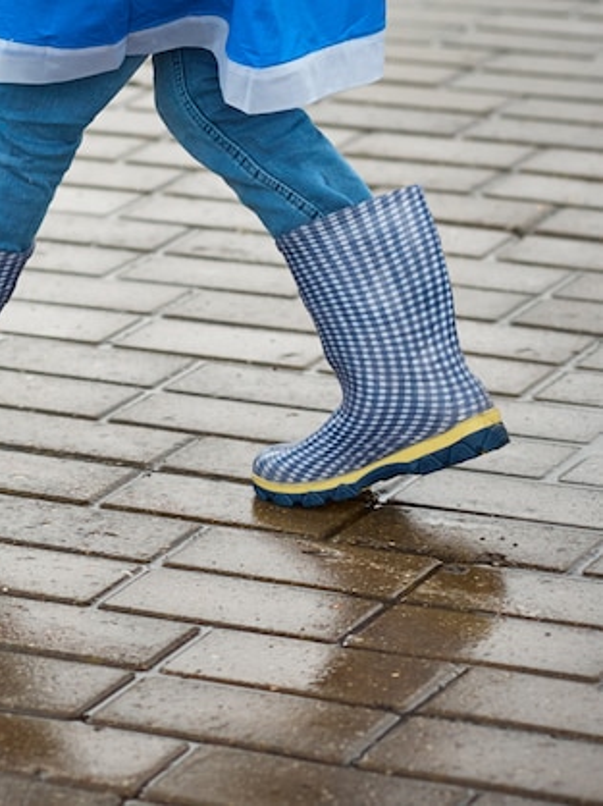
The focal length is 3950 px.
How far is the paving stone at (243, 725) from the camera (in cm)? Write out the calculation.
Opposite edges: (116, 696), (375, 738)
True span ≈ 30.5 cm
Apparent span = √((375 - 116)² + (738 - 696)²) = 262 px
Distance = focal length × true span / apparent span = 3950 × 30.5 / 262 = 459.8 cm
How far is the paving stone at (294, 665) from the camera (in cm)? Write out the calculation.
Opposite edges: (183, 649), (437, 689)
True span ≈ 31.4 cm
Apparent span = √((437 - 183)² + (689 - 649)²) = 257 px
Distance = focal length × true span / apparent span = 3950 × 31.4 / 257 = 482.6 cm
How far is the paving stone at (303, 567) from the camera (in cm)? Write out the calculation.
Opposite edges: (187, 543), (418, 581)
True span ≈ 31.7 cm
Apparent span = √((418 - 187)² + (581 - 543)²) = 234 px
Distance = focal length × true span / apparent span = 3950 × 31.7 / 234 = 535.1 cm
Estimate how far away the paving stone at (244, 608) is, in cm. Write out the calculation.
Opposite edges: (125, 584), (361, 621)
True span ≈ 31.1 cm
Apparent span = √((361 - 125)² + (621 - 584)²) = 239 px
Distance = focal length × true span / apparent span = 3950 × 31.1 / 239 = 514.0 cm
